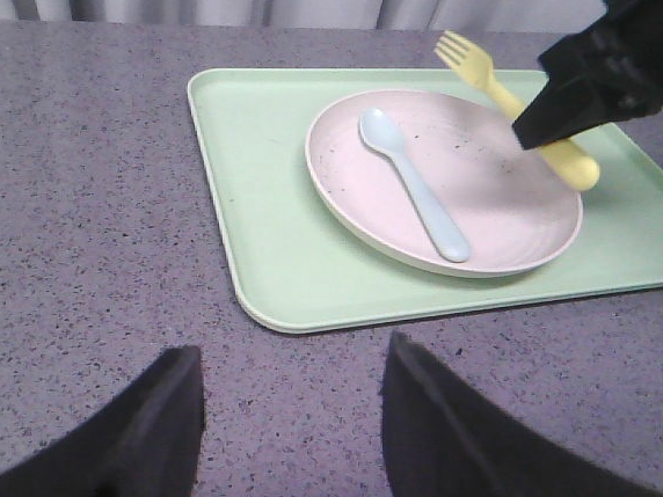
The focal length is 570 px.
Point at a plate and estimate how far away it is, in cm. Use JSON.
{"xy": [519, 217], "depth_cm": 41.6}
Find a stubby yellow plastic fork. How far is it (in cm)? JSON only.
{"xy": [471, 63], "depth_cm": 41.5}
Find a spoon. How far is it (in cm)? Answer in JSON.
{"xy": [380, 134], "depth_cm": 45.0}
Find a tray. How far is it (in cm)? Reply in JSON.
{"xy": [306, 277], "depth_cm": 35.3}
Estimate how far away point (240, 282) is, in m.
0.341
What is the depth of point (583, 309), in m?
0.373
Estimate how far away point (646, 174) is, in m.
0.486
